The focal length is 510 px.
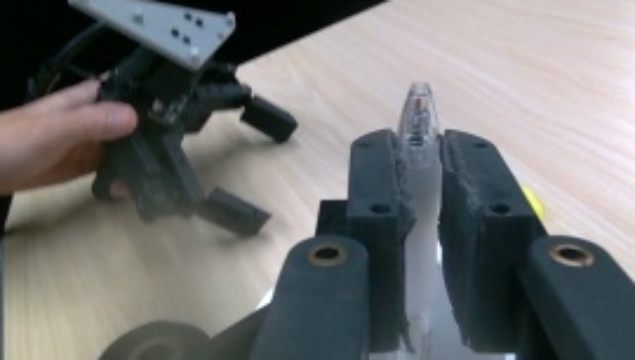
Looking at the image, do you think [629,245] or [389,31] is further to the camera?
[389,31]

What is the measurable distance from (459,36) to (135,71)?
298 mm

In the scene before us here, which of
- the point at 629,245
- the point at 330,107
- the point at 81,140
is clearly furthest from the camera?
the point at 330,107

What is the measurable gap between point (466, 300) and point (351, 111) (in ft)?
1.124

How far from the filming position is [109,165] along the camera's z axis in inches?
14.18

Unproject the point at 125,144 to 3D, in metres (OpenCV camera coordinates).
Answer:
(-0.109, -0.021, 0.306)

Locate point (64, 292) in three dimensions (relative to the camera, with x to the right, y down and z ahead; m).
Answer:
(-0.156, 0.069, 0.342)

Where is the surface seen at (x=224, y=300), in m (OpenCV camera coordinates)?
(-0.052, 0.068, 0.304)

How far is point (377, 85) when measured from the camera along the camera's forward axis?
1.421 feet

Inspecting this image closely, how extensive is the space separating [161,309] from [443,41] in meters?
0.329

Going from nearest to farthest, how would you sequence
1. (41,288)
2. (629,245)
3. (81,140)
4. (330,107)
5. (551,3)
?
(629,245)
(81,140)
(41,288)
(330,107)
(551,3)

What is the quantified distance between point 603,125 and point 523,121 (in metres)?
0.053

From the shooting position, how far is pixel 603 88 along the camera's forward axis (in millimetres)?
358

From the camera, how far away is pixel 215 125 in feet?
1.468

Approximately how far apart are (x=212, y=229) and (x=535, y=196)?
0.207 metres

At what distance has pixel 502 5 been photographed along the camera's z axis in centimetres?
49.1

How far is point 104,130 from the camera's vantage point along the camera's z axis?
296mm

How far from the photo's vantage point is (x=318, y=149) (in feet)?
1.272

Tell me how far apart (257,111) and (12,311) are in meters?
0.198

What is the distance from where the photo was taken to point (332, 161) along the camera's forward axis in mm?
372

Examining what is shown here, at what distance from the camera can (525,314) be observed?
74 mm

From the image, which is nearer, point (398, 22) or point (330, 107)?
point (330, 107)

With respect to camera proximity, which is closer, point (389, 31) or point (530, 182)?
point (530, 182)
